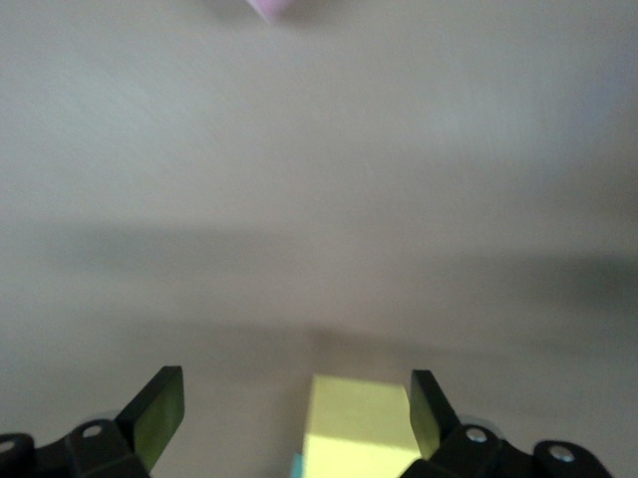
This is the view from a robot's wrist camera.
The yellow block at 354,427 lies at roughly 20.5 cm from the camera.
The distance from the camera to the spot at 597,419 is 24.7 cm.
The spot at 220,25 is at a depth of 23.0 cm.
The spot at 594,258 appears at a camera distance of 23.3 cm.
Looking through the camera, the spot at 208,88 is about 23.6 cm away.
